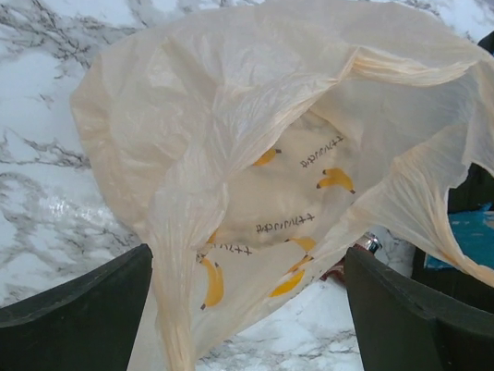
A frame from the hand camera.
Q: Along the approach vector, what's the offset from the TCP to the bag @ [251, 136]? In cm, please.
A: 8 centimeters
